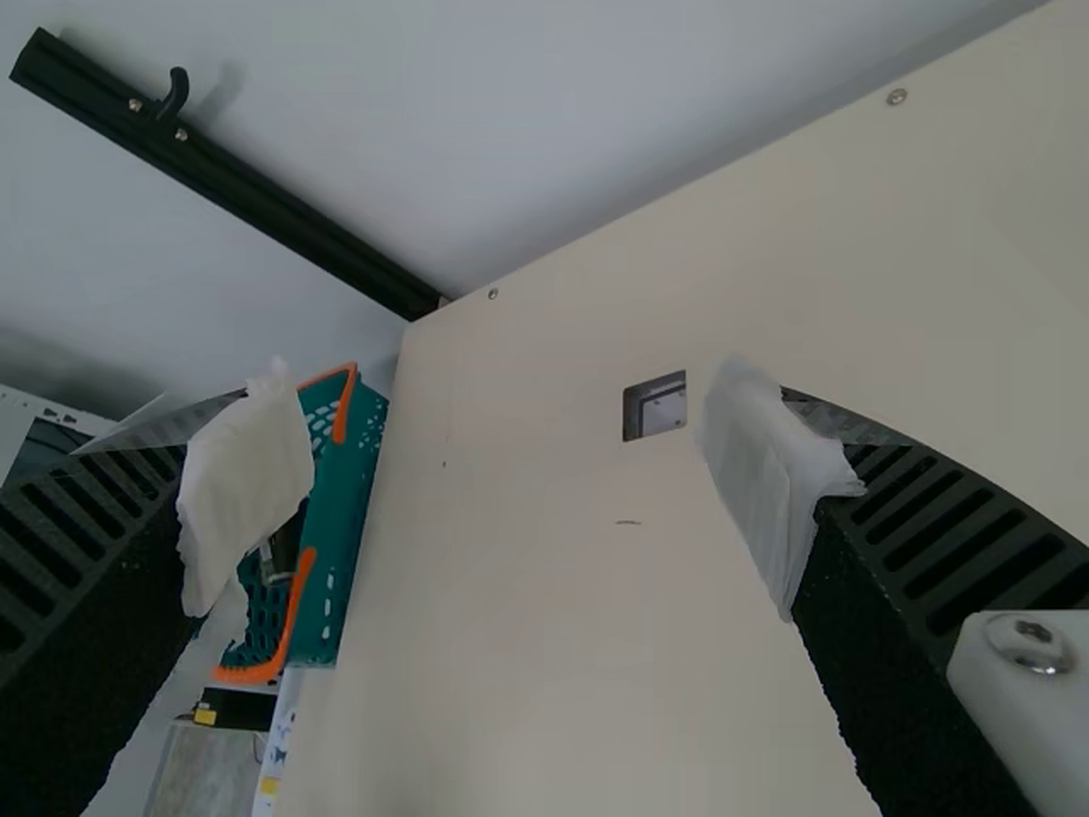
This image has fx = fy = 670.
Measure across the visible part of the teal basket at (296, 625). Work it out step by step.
Real size ~ 38.4 cm
Edges: (273, 679), (339, 368)
Size in pixels = sqrt((339 - 273)**2 + (679 - 368)**2) = 318 px
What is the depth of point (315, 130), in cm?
68.4
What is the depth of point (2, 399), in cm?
103.1
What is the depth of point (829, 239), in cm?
49.5
